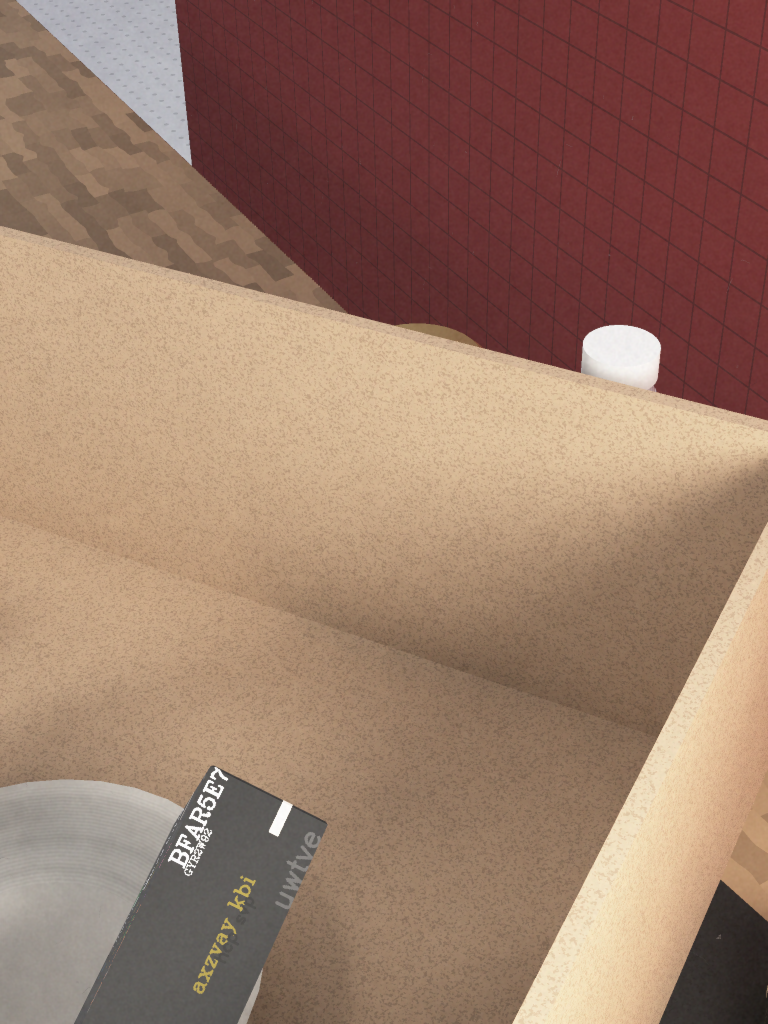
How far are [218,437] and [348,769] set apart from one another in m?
0.15

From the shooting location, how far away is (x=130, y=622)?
2.414 feet

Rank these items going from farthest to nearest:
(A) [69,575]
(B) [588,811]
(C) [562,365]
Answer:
(C) [562,365] > (A) [69,575] > (B) [588,811]

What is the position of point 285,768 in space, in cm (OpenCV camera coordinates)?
(-4.1, 10.7, 66.3)

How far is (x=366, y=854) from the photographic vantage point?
0.63m

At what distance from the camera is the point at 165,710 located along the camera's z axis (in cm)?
69.1

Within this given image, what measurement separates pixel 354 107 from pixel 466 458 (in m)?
0.70

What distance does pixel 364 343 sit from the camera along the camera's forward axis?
0.62 meters

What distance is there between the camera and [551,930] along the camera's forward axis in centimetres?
59.7

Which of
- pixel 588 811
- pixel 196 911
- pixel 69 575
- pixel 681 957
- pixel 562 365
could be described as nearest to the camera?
pixel 196 911

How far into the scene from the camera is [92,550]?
777 millimetres

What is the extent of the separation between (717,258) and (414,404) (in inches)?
13.85

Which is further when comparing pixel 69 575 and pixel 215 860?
pixel 69 575

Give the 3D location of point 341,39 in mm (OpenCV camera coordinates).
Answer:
(-33, -371, 1246)

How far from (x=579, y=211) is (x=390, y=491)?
425mm

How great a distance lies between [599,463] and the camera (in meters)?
0.60

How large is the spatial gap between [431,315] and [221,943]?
0.87 m

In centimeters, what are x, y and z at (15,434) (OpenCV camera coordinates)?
(-17.6, -3.7, 75.7)

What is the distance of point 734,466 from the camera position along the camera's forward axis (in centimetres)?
57.5

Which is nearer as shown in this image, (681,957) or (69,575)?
(681,957)

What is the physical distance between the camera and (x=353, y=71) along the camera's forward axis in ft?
4.08

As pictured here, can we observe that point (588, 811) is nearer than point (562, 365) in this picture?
Yes

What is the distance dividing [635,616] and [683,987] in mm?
145
